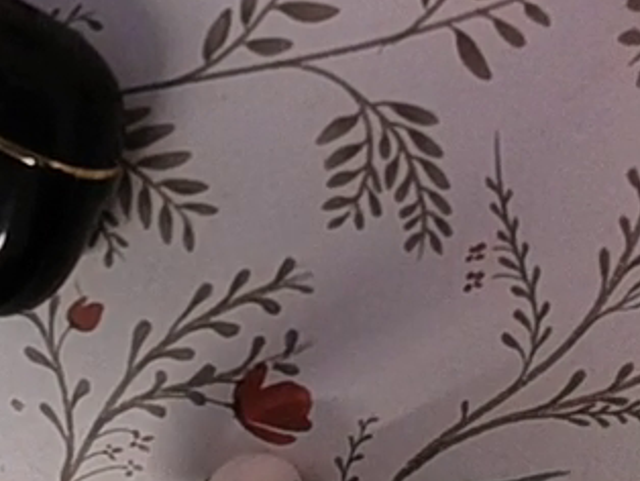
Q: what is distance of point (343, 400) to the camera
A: About 10.0 cm
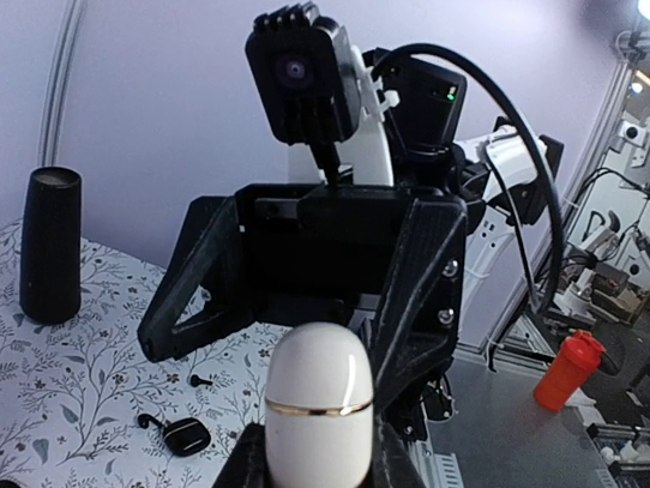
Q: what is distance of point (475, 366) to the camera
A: About 79.7 cm
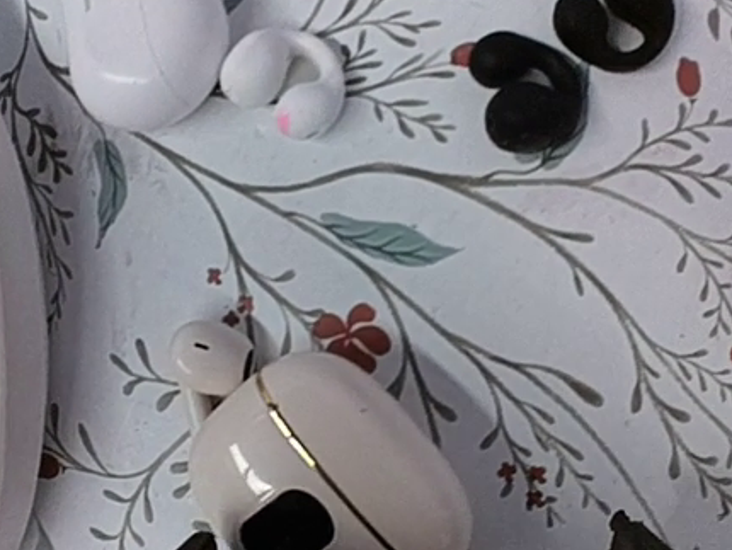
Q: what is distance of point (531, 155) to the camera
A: About 11.5 cm
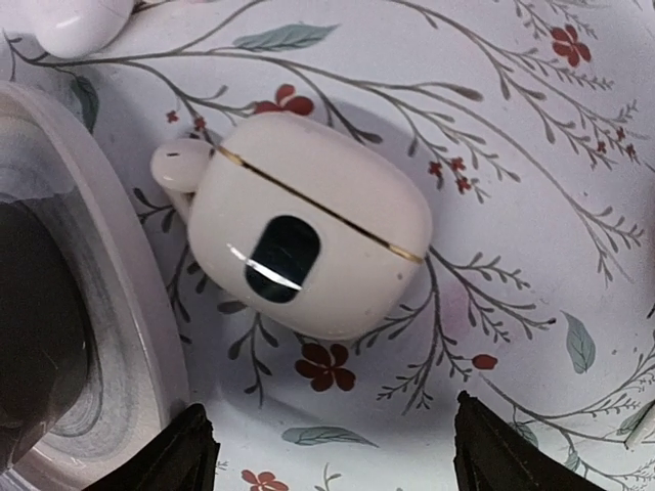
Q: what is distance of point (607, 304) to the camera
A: About 8.7 cm
